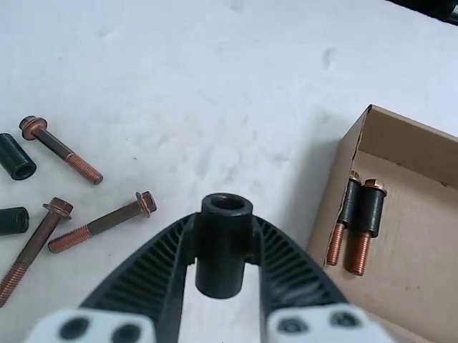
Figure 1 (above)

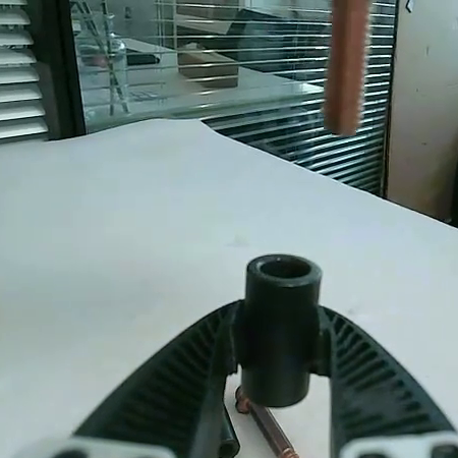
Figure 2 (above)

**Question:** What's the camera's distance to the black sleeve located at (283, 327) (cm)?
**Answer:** roughly 12.0 cm

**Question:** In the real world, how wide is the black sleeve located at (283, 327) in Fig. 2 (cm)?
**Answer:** roughly 2.3 cm

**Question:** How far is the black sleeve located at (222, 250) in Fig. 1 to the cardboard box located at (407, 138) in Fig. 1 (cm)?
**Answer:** roughly 21.7 cm

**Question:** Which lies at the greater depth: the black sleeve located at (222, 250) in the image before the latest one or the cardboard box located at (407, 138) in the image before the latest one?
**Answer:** the cardboard box

